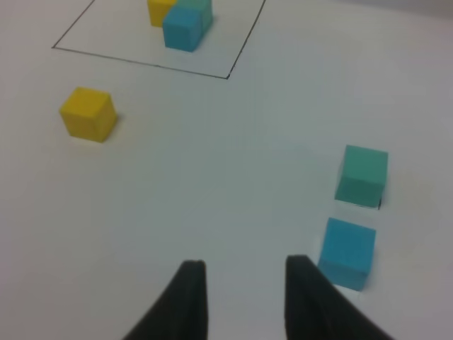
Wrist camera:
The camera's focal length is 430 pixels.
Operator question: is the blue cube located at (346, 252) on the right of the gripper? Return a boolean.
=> True
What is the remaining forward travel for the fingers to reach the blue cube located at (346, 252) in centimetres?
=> 18.4 centimetres
